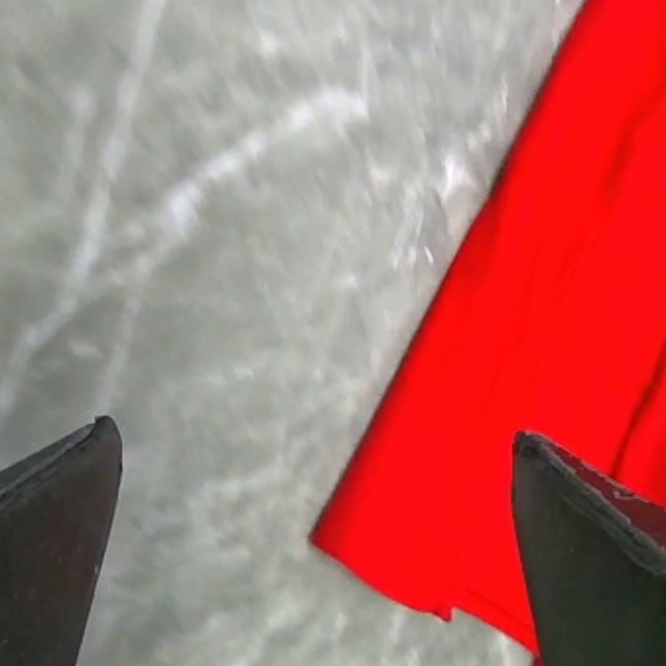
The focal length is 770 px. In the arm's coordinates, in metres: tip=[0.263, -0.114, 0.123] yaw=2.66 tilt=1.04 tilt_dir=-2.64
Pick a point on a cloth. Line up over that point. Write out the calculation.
Cloth: pixel (586, 320)
Where the gripper would land: (69, 386)
Gap right in the image ≈ 0.281 m
Gap up in the image ≈ 0.016 m
Image right, in the arm's axes = (cos(yaw), sin(yaw)) = (cos(2.66), sin(2.66)) = (-0.886, 0.463)
Image up, in the arm's axes = (-sin(yaw), cos(yaw)) = (-0.463, -0.886)
Move = gap right × image right + gap up × image up = 0.281 × (-0.886, 0.463) + 0.016 × (-0.463, -0.886) = (-0.256, 0.116) m
New position = tip + move = (0.263, -0.114) + (-0.256, 0.116) = (0.007, 0.002) m
Length of the move = √((-0.256)² + 0.116²) = 0.281 m
Lined up before moving (within 0.02 m)? 0.281 ≥ 0.02, so no
